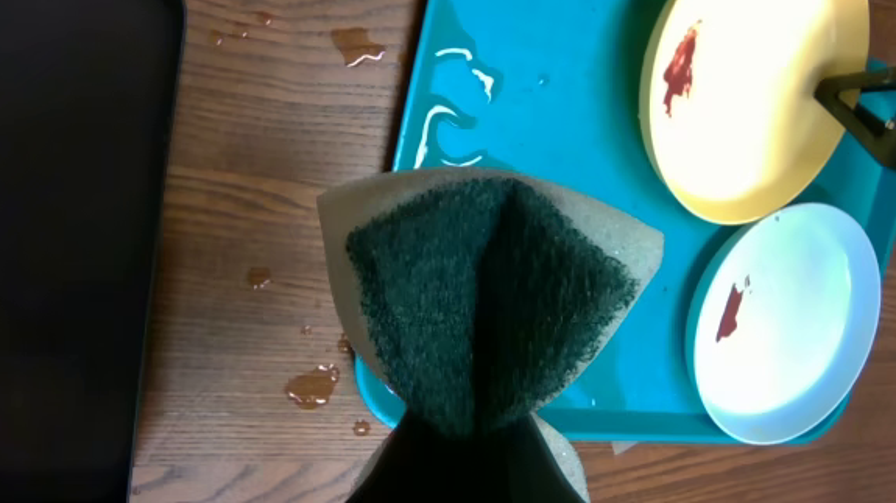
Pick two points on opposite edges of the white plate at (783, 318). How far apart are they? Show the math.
Physical span ≈ 18.5 cm
Edges: (727, 432), (838, 210)
Span in the image = √((838 − 727)² + (432 − 210)²) = 248 px
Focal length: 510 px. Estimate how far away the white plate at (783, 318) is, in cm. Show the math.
Depth = focal length × physical span ÷ span in the image = 510 × 18.5 ÷ 248 = 38.0 cm
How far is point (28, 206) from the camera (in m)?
0.23
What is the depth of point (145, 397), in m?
0.26
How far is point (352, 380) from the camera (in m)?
0.29
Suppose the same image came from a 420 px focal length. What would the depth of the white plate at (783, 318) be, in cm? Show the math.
Depth = focal length × physical span ÷ span in the image = 420 × 18.5 ÷ 248 = 31.3 cm
